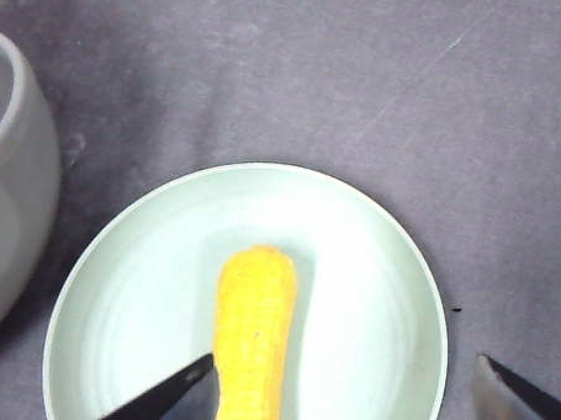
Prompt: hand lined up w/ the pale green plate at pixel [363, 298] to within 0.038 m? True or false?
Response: False

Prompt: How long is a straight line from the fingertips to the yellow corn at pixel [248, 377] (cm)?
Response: 13.7 cm

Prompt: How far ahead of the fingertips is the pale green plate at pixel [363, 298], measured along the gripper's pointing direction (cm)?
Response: 16.5 cm

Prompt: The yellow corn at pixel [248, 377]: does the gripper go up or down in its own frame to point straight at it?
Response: Down

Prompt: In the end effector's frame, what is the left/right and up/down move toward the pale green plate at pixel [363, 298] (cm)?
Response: 1.0 cm to the right, then 5.9 cm down

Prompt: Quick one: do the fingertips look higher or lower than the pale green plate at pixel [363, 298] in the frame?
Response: Lower

